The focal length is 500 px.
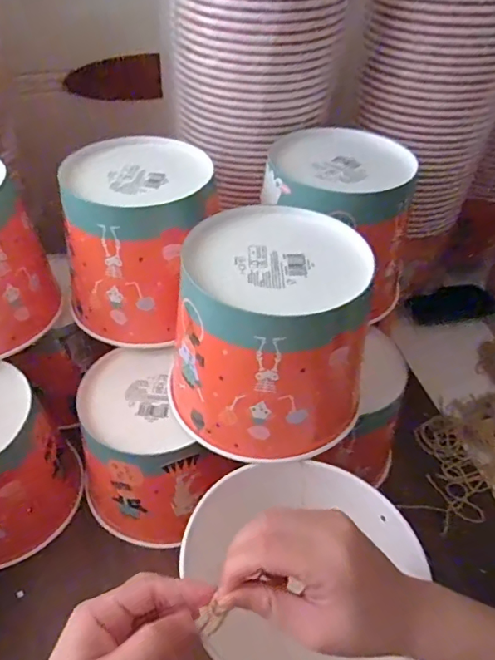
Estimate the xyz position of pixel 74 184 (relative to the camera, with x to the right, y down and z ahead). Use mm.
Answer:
(-147, -121, 421)

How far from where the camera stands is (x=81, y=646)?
0.773ft

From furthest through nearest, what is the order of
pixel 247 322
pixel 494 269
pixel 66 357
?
pixel 494 269 > pixel 66 357 > pixel 247 322

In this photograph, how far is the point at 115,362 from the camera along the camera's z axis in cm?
45.5

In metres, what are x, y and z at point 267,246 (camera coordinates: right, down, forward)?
(0.014, -0.059, 0.368)

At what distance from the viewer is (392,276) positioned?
1.648 ft

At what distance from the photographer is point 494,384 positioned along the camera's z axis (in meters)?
0.646

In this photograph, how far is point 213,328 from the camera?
32.2 cm

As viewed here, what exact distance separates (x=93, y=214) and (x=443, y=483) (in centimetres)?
44.2

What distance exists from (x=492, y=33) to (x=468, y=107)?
0.070 metres

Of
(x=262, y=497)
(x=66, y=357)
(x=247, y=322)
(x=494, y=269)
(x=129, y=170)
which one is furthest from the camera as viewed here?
(x=494, y=269)

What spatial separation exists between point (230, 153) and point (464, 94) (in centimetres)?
25.8

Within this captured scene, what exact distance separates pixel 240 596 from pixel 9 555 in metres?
0.285

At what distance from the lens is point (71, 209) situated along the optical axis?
15.90 inches

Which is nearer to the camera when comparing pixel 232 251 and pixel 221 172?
pixel 232 251

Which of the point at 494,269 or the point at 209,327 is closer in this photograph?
the point at 209,327

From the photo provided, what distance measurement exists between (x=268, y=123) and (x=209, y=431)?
0.303 m

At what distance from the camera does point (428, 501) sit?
523 mm

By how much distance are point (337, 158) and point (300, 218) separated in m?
0.124

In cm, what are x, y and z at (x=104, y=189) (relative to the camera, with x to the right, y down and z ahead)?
(-12.3, -11.8, 42.6)

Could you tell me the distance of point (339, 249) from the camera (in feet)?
1.179

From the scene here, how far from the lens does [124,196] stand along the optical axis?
41.3 centimetres

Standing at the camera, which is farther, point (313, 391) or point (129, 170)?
point (129, 170)
